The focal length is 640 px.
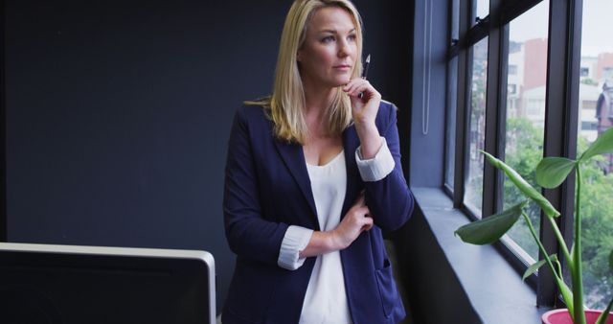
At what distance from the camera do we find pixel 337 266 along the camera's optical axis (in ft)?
4.58

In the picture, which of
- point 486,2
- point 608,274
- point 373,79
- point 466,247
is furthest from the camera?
point 373,79

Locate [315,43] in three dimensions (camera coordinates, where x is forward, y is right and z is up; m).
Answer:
(1.46, 0.02, 0.27)

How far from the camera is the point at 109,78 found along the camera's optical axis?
467 centimetres

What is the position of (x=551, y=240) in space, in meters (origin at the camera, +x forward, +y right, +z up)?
(1.62, 0.62, -0.20)

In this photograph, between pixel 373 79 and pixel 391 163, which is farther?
pixel 373 79

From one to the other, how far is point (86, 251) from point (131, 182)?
4.14 metres

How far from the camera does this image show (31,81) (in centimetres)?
475

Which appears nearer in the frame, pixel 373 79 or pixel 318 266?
pixel 318 266

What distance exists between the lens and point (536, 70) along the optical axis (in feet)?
6.59

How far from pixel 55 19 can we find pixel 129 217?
1543 mm

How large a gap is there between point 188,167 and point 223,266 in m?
0.76

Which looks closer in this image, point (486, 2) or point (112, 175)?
point (486, 2)

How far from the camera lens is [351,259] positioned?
140cm

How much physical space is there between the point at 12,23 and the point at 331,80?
4039 millimetres

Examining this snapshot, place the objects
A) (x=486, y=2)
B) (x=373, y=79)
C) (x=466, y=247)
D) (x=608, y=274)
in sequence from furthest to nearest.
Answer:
(x=373, y=79) > (x=486, y=2) > (x=466, y=247) > (x=608, y=274)

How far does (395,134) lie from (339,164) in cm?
17

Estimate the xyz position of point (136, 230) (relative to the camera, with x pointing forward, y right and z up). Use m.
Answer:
(4.73, -1.25, -0.50)

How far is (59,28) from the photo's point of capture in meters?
4.70

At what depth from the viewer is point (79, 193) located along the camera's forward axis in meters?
4.78

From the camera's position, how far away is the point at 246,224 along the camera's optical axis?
1401mm

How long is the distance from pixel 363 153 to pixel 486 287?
2.30ft

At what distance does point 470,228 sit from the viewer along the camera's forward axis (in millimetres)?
1006
